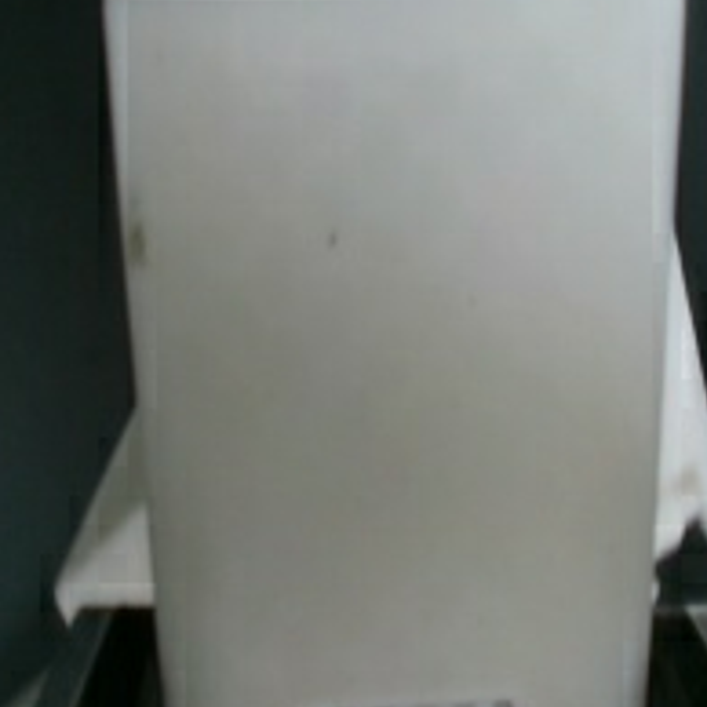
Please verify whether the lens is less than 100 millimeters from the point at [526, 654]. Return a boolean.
true
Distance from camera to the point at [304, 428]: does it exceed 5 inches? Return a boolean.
false
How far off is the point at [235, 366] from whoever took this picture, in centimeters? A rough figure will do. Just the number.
7
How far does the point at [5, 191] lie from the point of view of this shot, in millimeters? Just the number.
237
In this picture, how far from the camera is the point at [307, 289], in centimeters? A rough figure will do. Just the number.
7
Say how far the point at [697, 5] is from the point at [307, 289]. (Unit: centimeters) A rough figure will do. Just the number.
21
